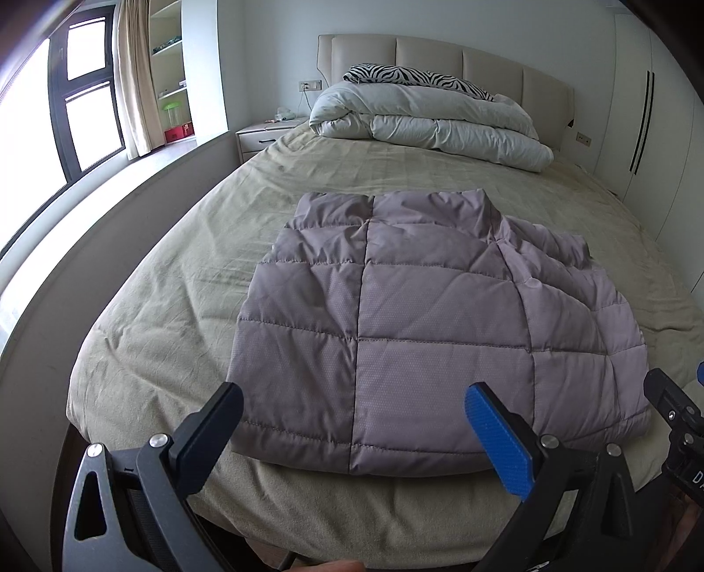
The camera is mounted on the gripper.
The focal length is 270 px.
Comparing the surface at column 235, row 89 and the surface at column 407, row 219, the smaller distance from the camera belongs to the surface at column 407, row 219.
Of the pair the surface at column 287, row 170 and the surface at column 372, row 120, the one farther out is the surface at column 372, row 120.
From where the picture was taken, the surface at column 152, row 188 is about 37.3 inches away.
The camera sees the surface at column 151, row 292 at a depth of 13.0 inches.
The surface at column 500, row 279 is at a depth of 8.5 inches.
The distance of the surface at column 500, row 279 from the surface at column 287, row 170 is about 24.4 inches.
